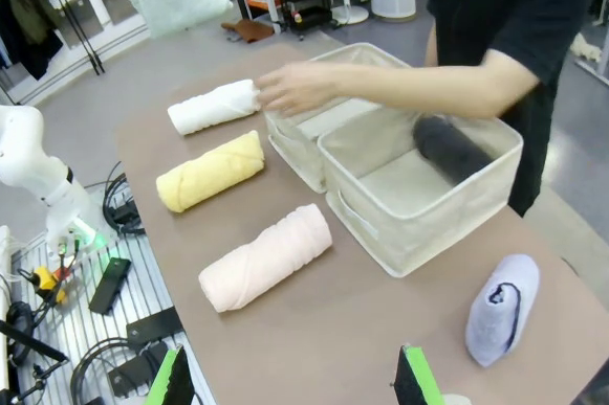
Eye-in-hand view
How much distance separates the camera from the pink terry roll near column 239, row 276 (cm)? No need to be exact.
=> Measured from the camera, the pink terry roll near column 239, row 276 is 56cm away.
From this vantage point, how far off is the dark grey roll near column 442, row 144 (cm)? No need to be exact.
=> The depth of the dark grey roll near column 442, row 144 is 62cm.
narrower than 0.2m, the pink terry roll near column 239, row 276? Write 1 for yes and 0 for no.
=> 1
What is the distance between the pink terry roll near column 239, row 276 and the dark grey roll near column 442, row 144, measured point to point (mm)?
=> From the pink terry roll near column 239, row 276 to the dark grey roll near column 442, row 144 it is 423mm.
